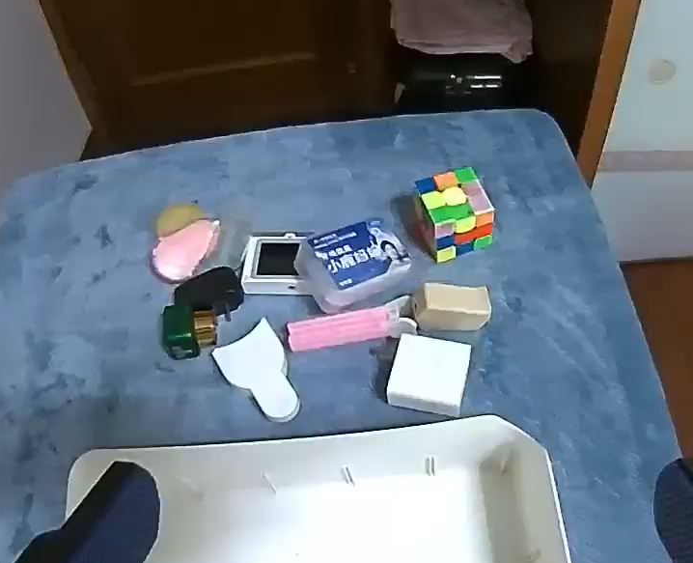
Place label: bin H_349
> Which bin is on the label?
H_349
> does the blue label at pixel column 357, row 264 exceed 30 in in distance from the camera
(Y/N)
N
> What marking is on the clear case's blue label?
White Chinese characters
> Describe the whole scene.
A table with a blue cover holds a group of small items, including a colourful puzzle cube, a clear plastic case, a pink item and a white scraper-like tool. An empty white tray sits at the front, with dark gripper parts at the lower edges. Behind the table are a brown wooden panel and a folded pink cloth.
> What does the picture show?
Assorted small objects lie on a blue cloth-covered table behind a white tray.
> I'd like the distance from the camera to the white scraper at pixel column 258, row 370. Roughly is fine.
18 in
